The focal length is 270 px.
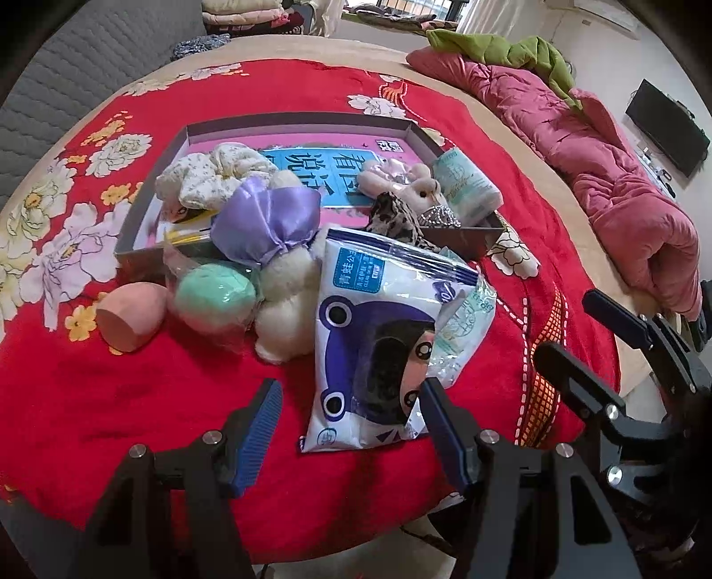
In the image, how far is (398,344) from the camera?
0.122 m

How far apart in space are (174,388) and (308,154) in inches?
10.25

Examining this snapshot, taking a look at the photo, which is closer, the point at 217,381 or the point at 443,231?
the point at 217,381

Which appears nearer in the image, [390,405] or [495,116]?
[390,405]

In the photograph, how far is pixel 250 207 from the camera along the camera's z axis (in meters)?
0.122

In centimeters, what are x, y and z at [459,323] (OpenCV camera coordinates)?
(6.5, 0.7, 15.7)

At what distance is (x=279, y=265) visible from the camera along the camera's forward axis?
0.132 m

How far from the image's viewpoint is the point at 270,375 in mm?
150

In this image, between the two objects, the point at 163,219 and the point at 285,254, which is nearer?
the point at 285,254

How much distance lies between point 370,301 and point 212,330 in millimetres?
84

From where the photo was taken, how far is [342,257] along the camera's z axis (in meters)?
0.117

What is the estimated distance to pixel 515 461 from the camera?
61 mm

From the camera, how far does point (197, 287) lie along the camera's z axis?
126mm

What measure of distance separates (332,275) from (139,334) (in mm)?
120

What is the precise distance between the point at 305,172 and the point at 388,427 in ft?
0.766

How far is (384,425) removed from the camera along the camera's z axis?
0.425 feet

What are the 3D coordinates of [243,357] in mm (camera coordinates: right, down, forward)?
(-65, 27, 151)
